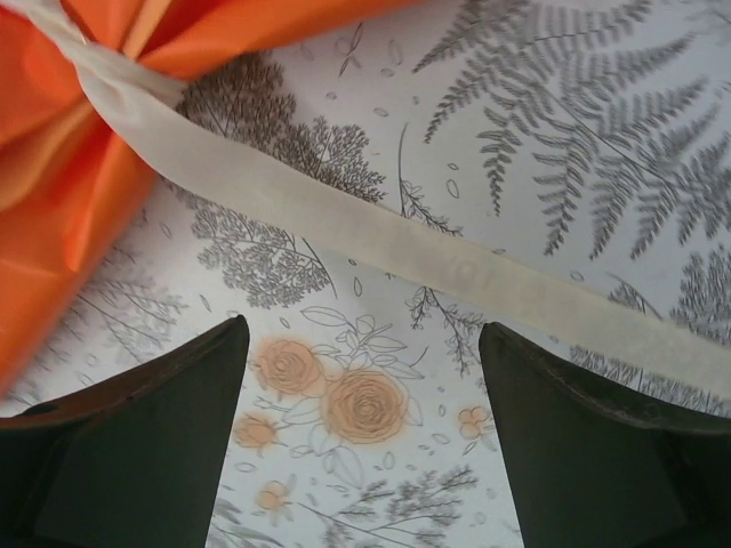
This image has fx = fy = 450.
* **depth of the surface at (300, 48):** 7.1 inches
* **the surface at (496, 196) distance to camera:** 7.5 inches
* **camera range to the surface at (138, 490):** 3.1 inches
* **line length the surface at (65, 129) to the surface at (134, 287):** 3.3 inches
* **the surface at (134, 287) camera range:** 8.0 inches
* **distance between the surface at (496, 196) and the surface at (138, 490):** 6.4 inches
* **range offset the surface at (568, 117) behind the surface at (65, 129):** 1.8 inches
